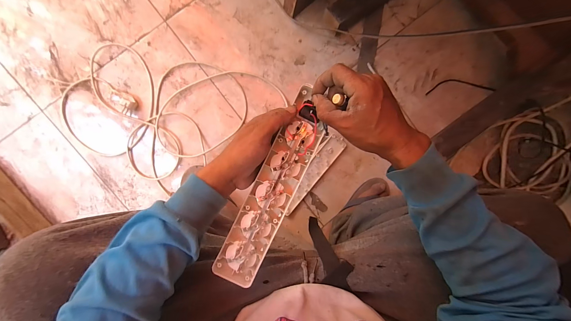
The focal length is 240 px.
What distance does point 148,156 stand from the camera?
66.6cm

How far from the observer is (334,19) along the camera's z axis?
62.3cm

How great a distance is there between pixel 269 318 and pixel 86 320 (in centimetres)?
20.0

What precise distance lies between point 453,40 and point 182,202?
2.899ft

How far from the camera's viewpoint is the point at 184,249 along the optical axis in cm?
26.4

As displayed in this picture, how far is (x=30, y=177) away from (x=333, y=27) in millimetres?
909

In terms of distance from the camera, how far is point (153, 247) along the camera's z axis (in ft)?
0.835

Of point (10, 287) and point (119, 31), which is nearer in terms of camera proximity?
point (10, 287)

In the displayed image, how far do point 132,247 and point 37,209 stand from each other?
2.106ft

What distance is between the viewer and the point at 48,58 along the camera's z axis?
0.637m

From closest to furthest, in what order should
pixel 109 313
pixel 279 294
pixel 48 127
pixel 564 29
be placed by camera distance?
pixel 109 313 < pixel 279 294 < pixel 564 29 < pixel 48 127

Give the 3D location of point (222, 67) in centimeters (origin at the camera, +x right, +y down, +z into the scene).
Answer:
(-17.5, -25.9, 67.1)

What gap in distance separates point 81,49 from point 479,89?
1152 mm

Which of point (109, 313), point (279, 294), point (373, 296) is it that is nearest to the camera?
point (109, 313)

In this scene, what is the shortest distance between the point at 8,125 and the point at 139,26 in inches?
16.91

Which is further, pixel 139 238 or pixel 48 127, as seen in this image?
pixel 48 127

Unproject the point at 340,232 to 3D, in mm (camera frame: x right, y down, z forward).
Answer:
(138, 182, 609)

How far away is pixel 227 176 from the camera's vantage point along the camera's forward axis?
285 mm

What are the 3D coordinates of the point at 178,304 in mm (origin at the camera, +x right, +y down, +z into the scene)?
(-144, 194, 324)

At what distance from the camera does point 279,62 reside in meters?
0.689

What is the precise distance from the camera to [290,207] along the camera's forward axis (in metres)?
0.705

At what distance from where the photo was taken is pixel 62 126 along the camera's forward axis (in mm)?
649

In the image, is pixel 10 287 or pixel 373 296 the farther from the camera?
pixel 373 296
